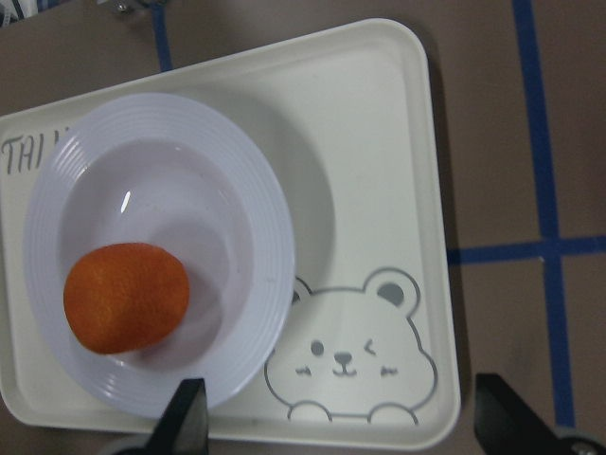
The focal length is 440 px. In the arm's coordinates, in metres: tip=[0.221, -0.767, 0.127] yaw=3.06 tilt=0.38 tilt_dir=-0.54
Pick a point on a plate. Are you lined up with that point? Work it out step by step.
Plate: pixel (260, 218)
Where the gripper would land: (391, 328)
Gap right in the picture ≈ -0.077 m
Gap up in the picture ≈ 0.071 m
Picture right, in the arm's axes = (cos(yaw), sin(yaw)) = (cos(3.06), sin(3.06)) = (-0.997, 0.082)
Picture up, in the arm's axes = (-sin(yaw), cos(yaw)) = (-0.082, -0.997)
Move = gap right × picture right + gap up × picture up = -0.077 × (-0.997, 0.082) + 0.071 × (-0.082, -0.997) = (0.071, -0.077) m
Goal = tip + move = (0.221, -0.767) + (0.071, -0.077) = (0.292, -0.844) m
Length of the move = √(0.071² + (-0.077)²) = 0.105 m
Lined up (within 0.02 m)? 0.105 ≥ 0.02, so no
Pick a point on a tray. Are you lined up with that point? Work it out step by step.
Tray: pixel (379, 142)
Where the gripper would land: (391, 328)
Gap right in the picture ≈ -0.005 m
Gap up in the picture ≈ 0.117 m
Picture right, in the arm's axes = (cos(yaw), sin(yaw)) = (cos(3.06), sin(3.06)) = (-0.997, 0.082)
Picture up, in the arm's axes = (-sin(yaw), cos(yaw)) = (-0.082, -0.997)
Move = gap right × picture right + gap up × picture up = -0.005 × (-0.997, 0.082) + 0.117 × (-0.082, -0.997) = (-0.005, -0.117) m
Goal = tip + move = (0.221, -0.767) + (-0.005, -0.117) = (0.216, -0.884) m
Length of the move = √((-0.005)² + (-0.117)²) = 0.117 m
Lined up (within 0.02 m)? 0.117 ≥ 0.02, so no
